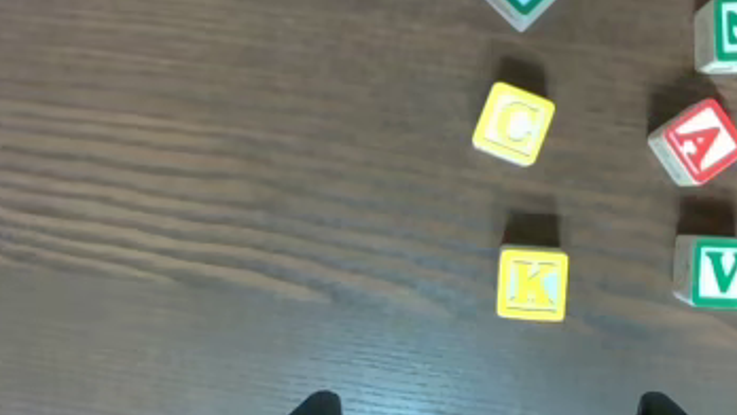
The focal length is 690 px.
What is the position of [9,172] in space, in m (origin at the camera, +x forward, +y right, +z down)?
(0.372, -0.174, -0.018)

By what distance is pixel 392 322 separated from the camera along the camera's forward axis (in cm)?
34.1

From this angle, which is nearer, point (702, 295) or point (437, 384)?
point (702, 295)

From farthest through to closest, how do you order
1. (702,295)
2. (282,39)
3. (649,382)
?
(282,39)
(649,382)
(702,295)

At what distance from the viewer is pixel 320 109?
34.5cm

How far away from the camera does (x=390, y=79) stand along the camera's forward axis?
0.340 meters

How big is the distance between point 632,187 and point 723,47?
0.254 ft

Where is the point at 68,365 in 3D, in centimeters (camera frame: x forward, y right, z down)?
(36.7, -14.4, 7.7)

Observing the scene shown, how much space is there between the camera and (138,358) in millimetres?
361

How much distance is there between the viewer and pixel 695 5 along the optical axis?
0.314m

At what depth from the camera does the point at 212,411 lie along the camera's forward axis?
1.167 feet

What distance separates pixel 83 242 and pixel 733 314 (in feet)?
1.055

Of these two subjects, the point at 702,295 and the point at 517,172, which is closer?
the point at 702,295

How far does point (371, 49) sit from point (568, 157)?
11.0 centimetres

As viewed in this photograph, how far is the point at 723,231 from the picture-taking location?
31.3cm

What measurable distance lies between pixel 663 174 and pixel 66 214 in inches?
11.60

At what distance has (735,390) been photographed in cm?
31.3

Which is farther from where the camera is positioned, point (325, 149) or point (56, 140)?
point (56, 140)

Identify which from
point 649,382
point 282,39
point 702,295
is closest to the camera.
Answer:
point 702,295

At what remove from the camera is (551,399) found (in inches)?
12.91

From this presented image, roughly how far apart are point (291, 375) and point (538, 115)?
0.174m

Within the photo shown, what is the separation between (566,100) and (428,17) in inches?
3.11

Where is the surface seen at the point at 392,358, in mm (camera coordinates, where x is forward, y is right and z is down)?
(341, 13, 74)
